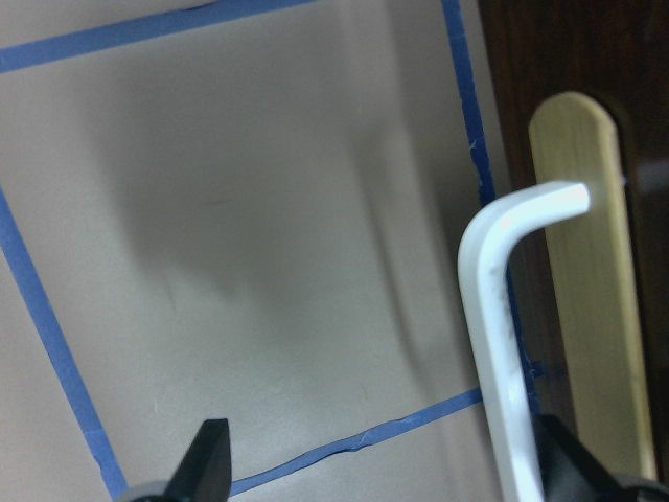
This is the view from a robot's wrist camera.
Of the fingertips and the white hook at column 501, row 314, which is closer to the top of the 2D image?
the white hook at column 501, row 314
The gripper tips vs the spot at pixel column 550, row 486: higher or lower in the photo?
higher
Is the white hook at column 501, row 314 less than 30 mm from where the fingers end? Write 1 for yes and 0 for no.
0
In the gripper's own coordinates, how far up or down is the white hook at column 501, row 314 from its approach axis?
35 mm up
